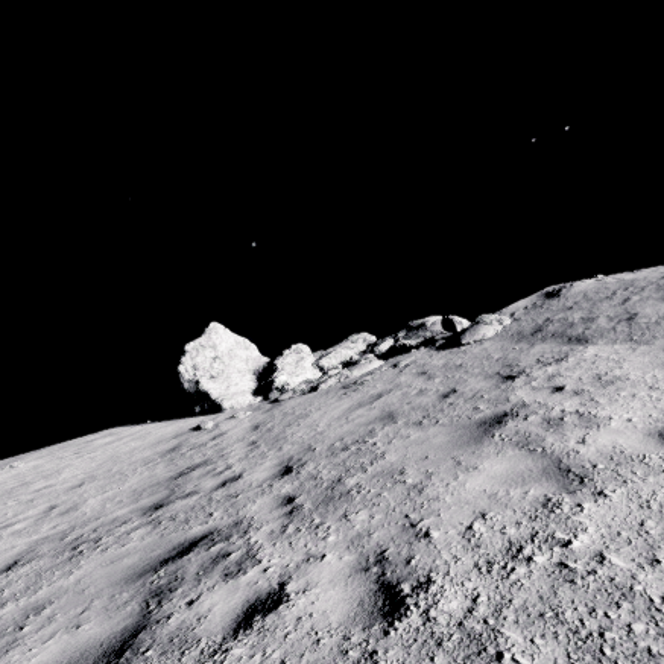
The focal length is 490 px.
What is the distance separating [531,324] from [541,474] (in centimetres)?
836

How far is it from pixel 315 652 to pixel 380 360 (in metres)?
11.2

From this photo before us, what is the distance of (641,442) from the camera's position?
4.91 m

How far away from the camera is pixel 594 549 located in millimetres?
3459

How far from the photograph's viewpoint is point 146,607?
4.15 m

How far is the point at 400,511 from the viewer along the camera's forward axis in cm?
480

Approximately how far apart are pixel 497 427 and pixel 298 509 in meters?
2.70

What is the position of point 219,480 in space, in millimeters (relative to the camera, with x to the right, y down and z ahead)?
(-1916, 2534, 7939)

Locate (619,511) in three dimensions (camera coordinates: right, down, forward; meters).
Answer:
(2.14, 1.37, 3.85)

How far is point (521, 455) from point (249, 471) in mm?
4444

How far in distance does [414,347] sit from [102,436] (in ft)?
35.4

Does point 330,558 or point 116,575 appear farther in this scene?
point 116,575

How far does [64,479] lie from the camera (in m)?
11.1

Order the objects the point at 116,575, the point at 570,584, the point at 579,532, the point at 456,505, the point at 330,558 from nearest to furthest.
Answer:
the point at 570,584
the point at 579,532
the point at 330,558
the point at 456,505
the point at 116,575

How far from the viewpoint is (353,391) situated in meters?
11.7

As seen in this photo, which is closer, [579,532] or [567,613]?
[567,613]

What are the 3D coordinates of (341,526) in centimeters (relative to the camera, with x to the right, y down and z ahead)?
(7, 198, 487)

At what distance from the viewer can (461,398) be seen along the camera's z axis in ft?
27.3

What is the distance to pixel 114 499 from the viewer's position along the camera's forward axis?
8.62 meters

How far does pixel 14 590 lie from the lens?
17.7ft

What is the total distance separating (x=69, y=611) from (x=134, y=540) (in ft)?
5.32

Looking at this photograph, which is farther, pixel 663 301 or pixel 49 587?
pixel 663 301

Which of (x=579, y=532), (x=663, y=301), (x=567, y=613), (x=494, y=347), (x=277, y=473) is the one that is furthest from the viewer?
(x=494, y=347)
